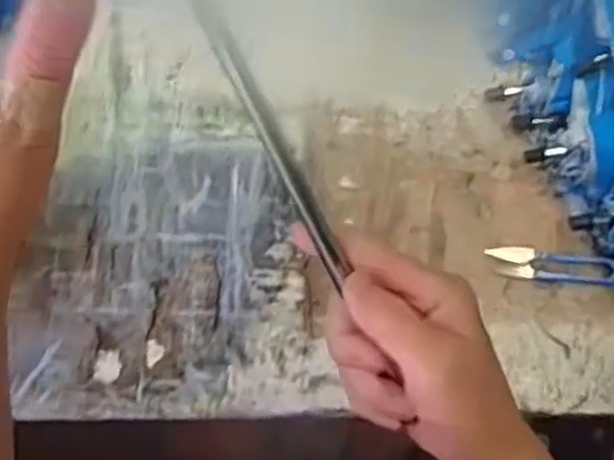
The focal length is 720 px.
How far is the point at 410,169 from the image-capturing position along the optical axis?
65.4cm

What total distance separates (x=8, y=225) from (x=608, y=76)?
0.541m

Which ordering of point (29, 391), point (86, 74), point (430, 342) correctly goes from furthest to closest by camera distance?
point (86, 74), point (29, 391), point (430, 342)

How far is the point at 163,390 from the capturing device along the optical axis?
0.609m

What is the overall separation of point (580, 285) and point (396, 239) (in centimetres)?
16.5

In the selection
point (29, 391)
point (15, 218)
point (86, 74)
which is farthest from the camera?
point (86, 74)

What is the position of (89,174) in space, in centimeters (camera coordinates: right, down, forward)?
(-19.6, -5.0, 64.9)

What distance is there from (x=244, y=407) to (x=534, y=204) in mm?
309

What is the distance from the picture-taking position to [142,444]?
3.650 feet

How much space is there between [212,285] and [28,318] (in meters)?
0.157

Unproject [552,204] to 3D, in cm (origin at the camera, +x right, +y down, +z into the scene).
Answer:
(21.8, -2.3, 64.6)

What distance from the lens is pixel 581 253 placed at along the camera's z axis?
65.0 centimetres

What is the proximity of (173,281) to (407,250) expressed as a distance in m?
0.208

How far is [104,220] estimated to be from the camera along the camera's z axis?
642 millimetres

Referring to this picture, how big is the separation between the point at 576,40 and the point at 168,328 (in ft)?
1.435

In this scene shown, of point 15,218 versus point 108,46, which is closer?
point 15,218

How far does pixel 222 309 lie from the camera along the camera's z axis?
0.625 m

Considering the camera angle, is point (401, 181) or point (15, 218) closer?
point (15, 218)

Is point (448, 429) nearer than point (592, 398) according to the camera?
Yes

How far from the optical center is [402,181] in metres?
0.653

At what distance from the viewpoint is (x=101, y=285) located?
627 mm

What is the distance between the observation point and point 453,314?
0.323m

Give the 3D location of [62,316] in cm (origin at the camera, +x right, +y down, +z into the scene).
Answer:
(-21.0, 7.4, 61.9)
